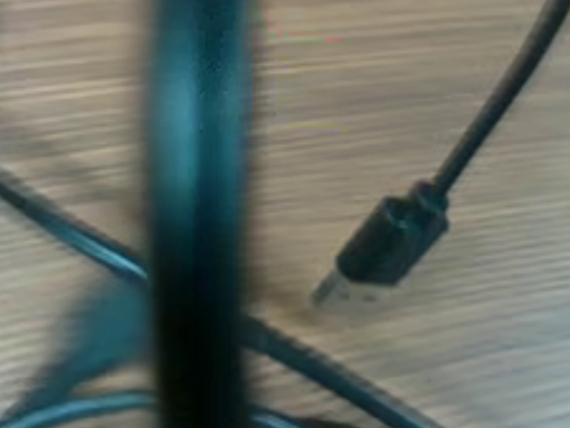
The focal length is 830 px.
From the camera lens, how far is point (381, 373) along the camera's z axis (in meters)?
0.173

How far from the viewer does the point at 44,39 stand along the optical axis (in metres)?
0.187

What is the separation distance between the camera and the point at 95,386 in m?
0.163

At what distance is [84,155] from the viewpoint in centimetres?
17.9

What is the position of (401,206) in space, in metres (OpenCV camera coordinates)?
(0.023, -0.001, 0.162)

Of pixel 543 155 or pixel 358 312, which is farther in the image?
pixel 543 155

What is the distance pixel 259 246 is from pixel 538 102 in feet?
0.262

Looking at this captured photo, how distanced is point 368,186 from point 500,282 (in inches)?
1.46

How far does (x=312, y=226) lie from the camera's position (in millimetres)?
182

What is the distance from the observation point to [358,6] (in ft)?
0.665

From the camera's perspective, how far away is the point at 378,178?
0.188m

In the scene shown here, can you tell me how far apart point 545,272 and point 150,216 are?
9.0 cm

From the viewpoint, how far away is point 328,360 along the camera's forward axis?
0.564ft

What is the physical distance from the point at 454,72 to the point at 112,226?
0.293 ft

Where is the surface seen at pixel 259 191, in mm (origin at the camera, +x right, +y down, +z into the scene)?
(-5, -5, 182)

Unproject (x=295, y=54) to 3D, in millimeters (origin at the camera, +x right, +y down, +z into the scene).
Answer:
(3, -37, 195)

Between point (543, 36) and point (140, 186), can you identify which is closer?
point (140, 186)

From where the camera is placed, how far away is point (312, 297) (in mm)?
176

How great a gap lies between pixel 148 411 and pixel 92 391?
1.2cm

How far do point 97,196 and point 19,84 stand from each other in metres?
0.030
